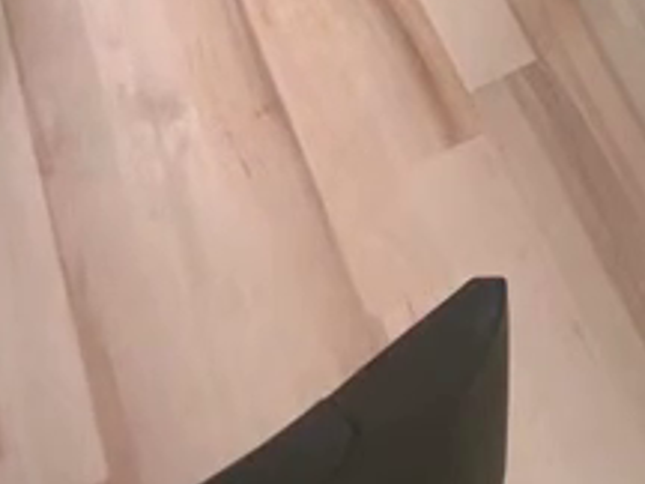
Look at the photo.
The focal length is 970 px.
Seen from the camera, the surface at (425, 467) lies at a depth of 6 centimetres.
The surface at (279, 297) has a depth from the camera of 50 centimetres.
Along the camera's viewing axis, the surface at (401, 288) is 48 centimetres out.
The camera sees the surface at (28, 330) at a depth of 54 centimetres.
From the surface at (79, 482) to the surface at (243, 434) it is 8 centimetres.
